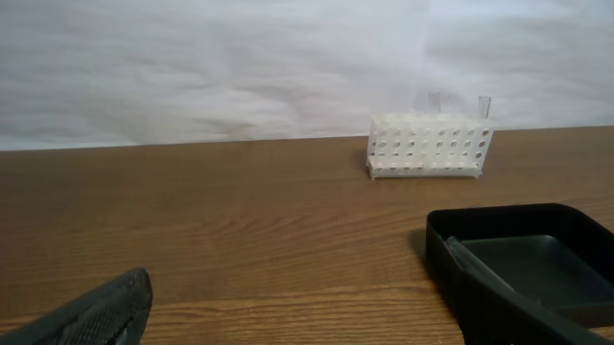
how far is the black tray located at [521, 258] off the gripper centerline, left or right? A rough figure will do.
Right: 241 mm.
How much more forward travel do the fingers need to be level with the black tray located at [521, 258]? A rough figure will do.
Approximately 203 mm.
